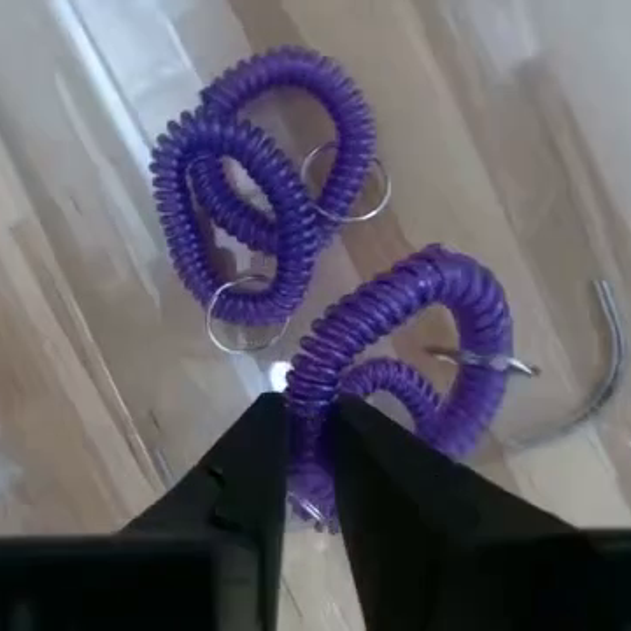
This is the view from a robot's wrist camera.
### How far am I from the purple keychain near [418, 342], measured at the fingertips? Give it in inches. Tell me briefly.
roughly 2.4 inches

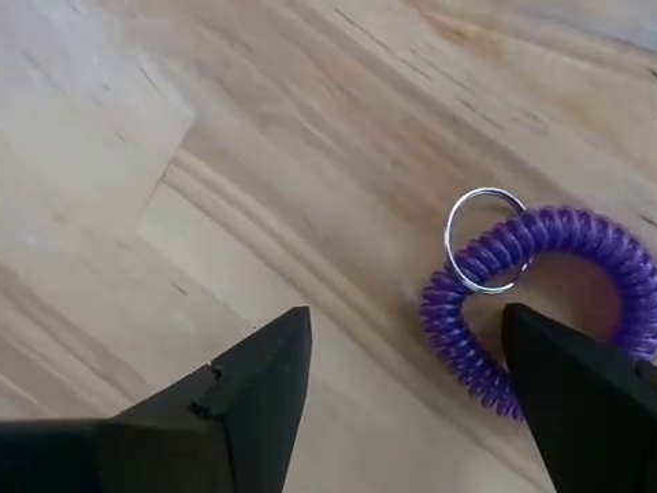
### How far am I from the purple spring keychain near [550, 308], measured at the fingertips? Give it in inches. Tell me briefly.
roughly 1.3 inches

